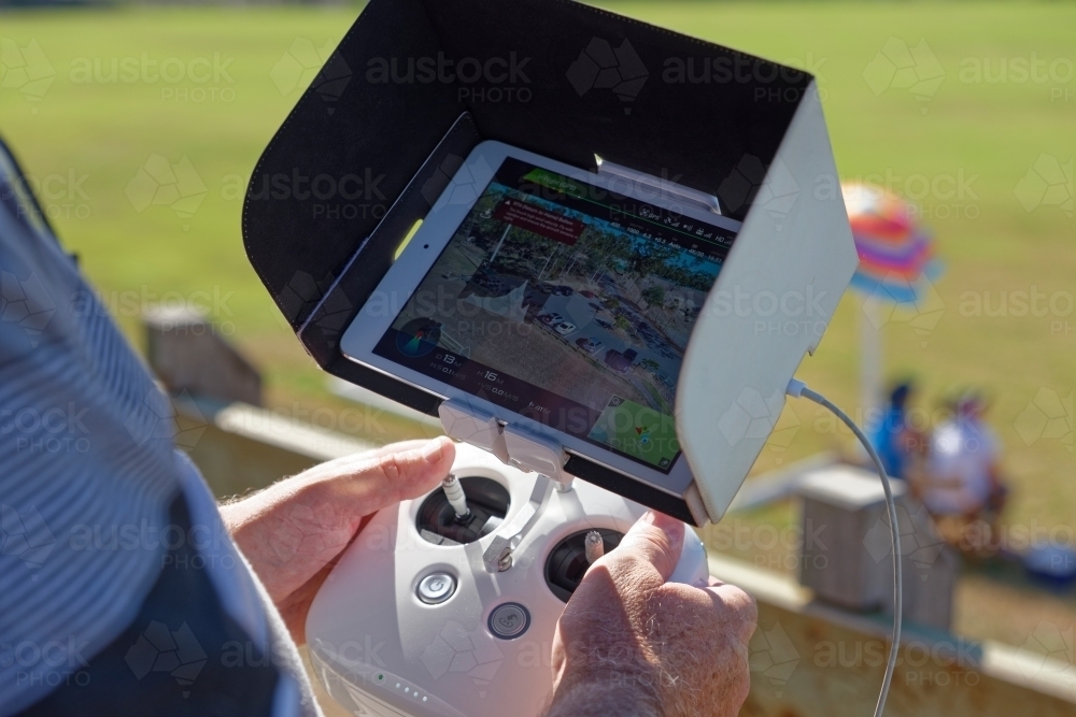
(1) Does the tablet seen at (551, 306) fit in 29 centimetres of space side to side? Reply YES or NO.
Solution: YES
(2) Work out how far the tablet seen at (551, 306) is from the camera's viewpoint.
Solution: Looks like 88.4 centimetres.
